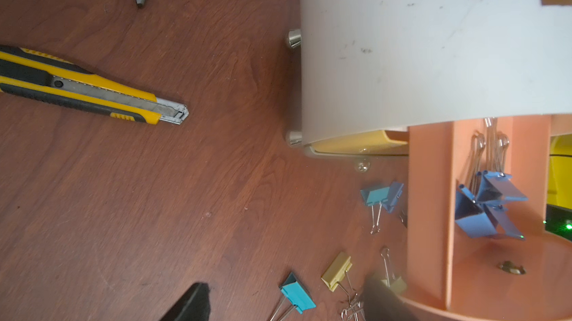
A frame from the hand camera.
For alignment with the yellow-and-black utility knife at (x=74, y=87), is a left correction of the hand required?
Yes
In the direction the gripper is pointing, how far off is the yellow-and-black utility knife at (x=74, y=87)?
13.6 centimeters
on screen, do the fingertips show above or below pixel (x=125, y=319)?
Above
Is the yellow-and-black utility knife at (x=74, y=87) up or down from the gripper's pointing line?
Up
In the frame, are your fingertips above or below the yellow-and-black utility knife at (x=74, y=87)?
Below
